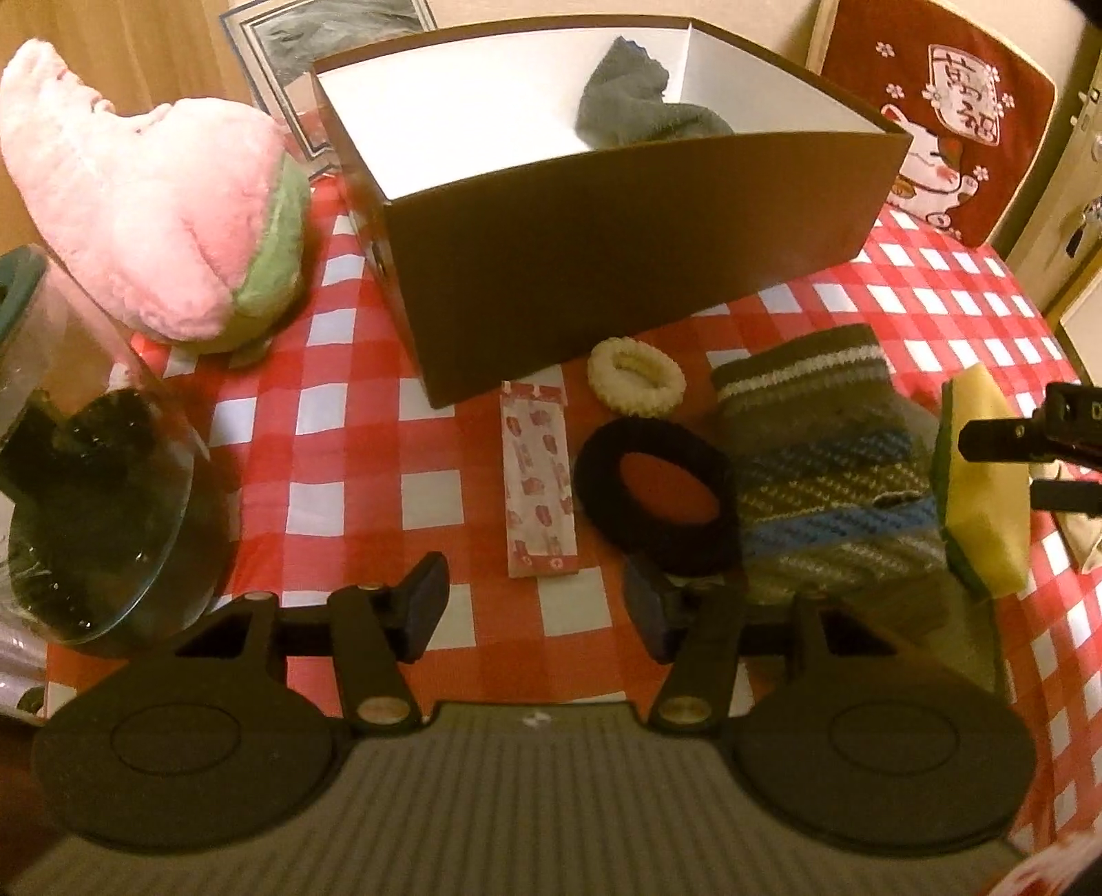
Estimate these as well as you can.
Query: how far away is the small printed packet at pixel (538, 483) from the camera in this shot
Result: Depth: 22.2cm.
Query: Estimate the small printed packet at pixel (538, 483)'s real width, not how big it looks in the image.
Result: Approximately 3.0cm.
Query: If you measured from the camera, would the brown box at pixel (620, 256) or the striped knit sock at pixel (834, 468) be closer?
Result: That would be the striped knit sock.
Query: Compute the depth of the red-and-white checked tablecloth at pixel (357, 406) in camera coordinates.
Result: 25.1cm from the camera.
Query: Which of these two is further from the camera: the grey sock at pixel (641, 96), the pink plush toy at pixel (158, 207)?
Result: My answer is the grey sock.
